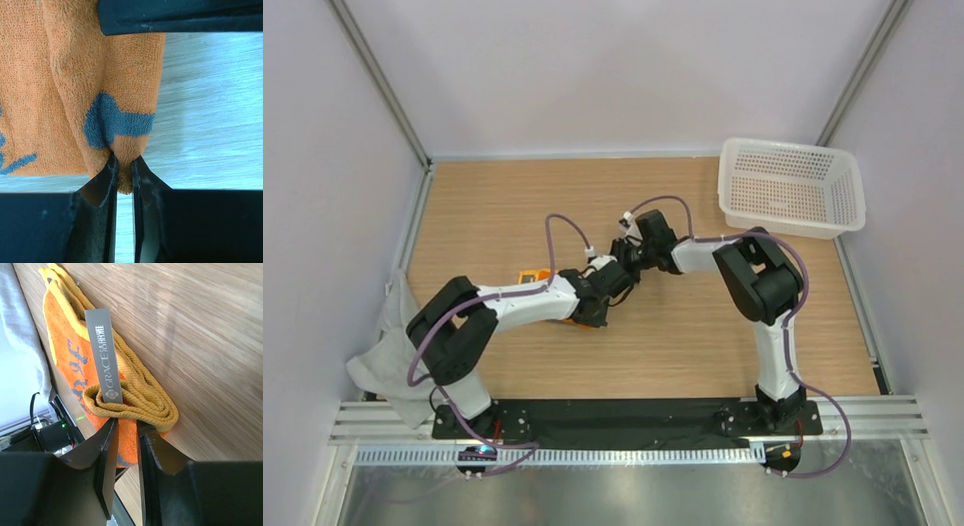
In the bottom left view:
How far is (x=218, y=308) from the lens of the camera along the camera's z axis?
0.282 feet

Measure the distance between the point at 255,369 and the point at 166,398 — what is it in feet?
0.195

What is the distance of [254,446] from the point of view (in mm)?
95

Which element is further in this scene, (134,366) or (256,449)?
(134,366)

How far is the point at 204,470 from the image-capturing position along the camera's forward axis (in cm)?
3.3

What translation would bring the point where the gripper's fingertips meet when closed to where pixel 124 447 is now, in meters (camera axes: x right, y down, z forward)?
(-0.003, 0.023, 0.017)

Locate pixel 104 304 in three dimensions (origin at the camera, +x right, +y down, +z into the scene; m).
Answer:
(-0.020, -0.069, 0.164)

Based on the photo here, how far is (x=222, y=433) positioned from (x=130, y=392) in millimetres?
58

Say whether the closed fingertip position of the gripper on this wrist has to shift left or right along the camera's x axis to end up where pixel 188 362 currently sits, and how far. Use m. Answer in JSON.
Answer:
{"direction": "right", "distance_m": 0.032}

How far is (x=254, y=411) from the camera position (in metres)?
0.089

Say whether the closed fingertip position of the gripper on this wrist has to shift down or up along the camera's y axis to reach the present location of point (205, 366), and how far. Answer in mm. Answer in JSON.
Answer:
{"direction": "up", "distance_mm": 31}

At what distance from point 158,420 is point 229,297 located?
7.2 cm

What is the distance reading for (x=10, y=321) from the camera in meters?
0.443

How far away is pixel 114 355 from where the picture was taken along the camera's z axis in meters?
0.108

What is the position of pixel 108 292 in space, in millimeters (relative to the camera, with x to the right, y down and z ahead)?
(-16, -73, 153)

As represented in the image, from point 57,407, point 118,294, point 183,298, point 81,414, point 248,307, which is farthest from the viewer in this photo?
point 57,407

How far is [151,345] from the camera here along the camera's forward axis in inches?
5.24

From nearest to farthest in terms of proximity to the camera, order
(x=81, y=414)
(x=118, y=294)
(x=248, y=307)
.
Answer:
(x=248, y=307), (x=118, y=294), (x=81, y=414)

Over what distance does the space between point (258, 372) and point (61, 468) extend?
7.7 cm

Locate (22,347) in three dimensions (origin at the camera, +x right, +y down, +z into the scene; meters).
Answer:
(-0.234, -0.102, 0.458)

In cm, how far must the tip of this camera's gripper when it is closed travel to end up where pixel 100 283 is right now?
10.3

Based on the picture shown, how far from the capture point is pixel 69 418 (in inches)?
19.63

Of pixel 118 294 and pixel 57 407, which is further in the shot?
pixel 57 407

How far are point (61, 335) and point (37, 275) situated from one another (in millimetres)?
150

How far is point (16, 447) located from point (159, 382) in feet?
1.248

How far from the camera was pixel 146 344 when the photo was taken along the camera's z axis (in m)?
0.137
